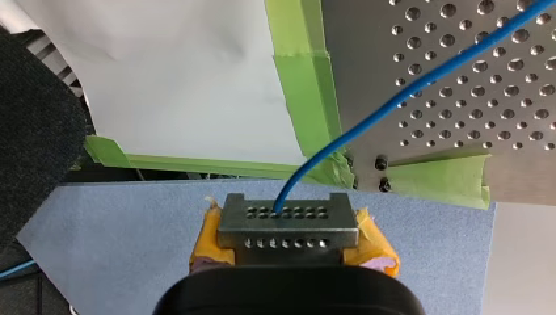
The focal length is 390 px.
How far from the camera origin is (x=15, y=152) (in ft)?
1.30

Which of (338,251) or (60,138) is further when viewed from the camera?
(60,138)

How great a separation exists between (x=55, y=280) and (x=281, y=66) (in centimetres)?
56.9

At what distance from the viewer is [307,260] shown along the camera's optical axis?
0.12m

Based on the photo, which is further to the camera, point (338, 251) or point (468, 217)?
point (468, 217)

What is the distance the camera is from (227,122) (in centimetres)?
37.9

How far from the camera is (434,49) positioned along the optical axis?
258 mm

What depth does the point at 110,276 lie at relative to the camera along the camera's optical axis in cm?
60.8

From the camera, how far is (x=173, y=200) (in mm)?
483

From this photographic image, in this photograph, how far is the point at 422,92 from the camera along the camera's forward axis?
0.28 m

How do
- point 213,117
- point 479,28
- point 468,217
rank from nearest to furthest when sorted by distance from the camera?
point 479,28
point 213,117
point 468,217

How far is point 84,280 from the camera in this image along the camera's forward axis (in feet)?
2.08

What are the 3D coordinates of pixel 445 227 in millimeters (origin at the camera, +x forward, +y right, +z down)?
(424, 177, 63)

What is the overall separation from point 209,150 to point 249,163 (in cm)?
4.7

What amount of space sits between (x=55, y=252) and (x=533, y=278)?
2.267 ft

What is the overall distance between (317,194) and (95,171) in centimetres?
30.5

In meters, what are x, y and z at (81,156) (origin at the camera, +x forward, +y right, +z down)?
(0.520, -0.260, -0.015)
